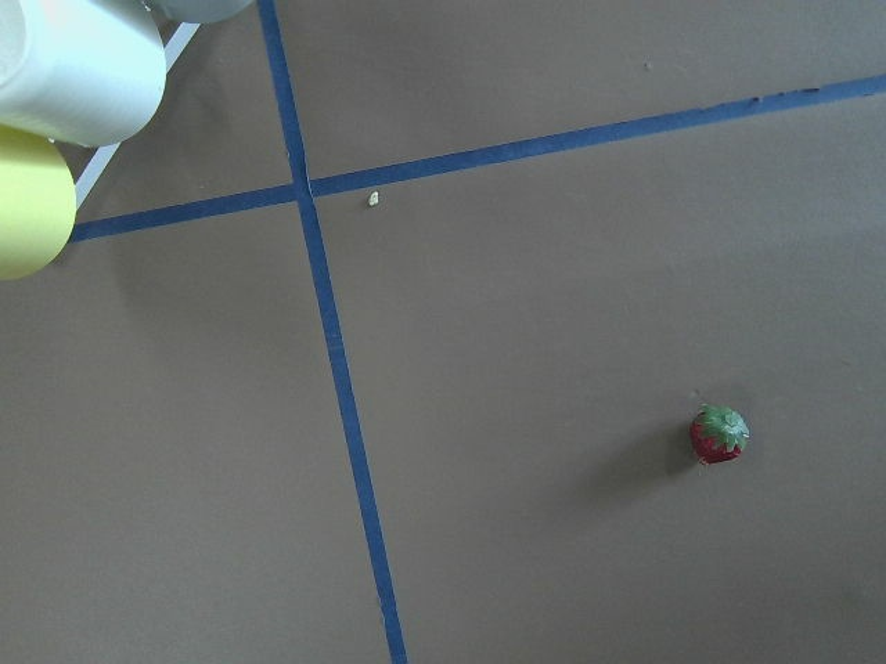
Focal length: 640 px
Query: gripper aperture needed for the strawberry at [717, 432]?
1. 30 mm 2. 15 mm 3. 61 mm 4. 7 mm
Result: 1
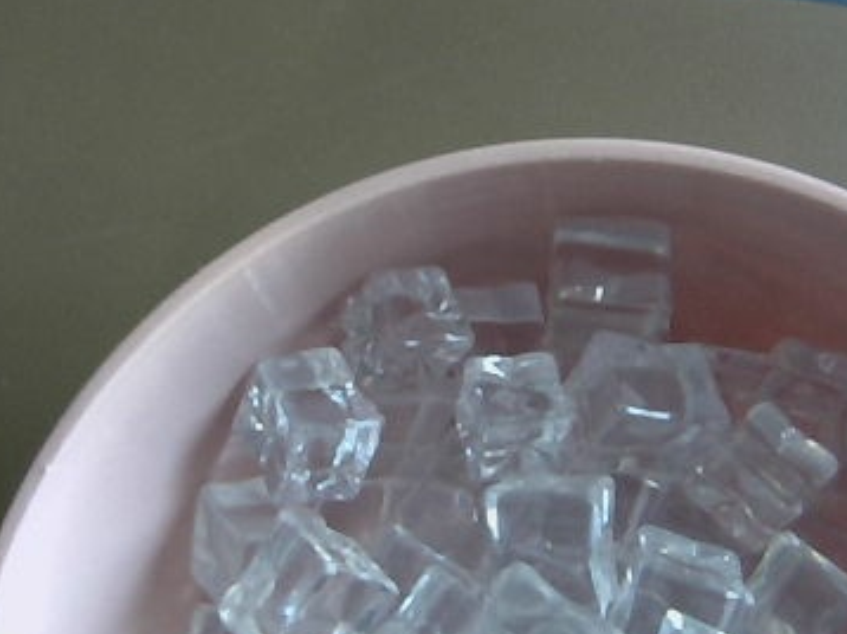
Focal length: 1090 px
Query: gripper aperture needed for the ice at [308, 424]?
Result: 23 mm
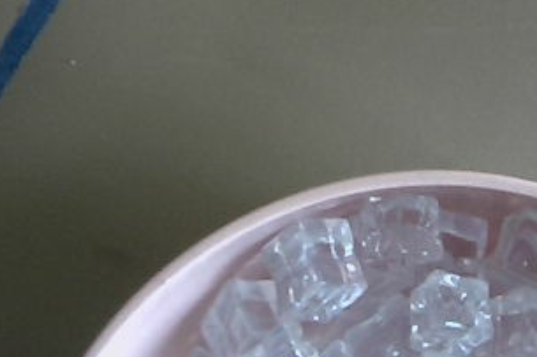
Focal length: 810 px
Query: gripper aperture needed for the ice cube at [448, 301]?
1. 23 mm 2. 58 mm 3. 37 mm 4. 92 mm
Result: 1
